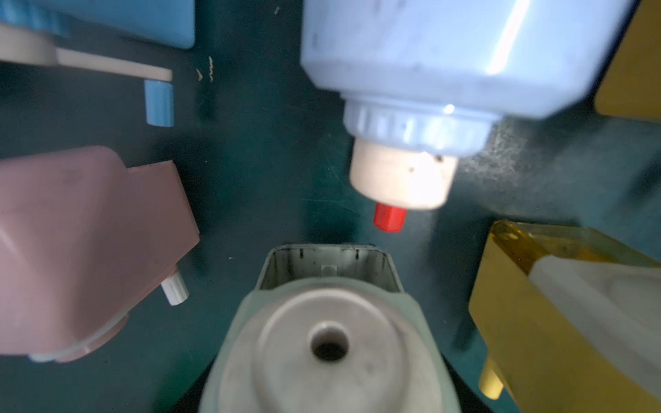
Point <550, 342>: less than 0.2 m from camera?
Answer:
yes
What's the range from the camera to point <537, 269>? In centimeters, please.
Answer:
8.9 cm
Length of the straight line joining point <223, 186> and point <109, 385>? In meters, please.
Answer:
0.243 m
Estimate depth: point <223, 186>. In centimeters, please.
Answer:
13.9 cm
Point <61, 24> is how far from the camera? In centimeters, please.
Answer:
7.0 cm
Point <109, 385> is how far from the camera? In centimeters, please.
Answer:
22.2 cm
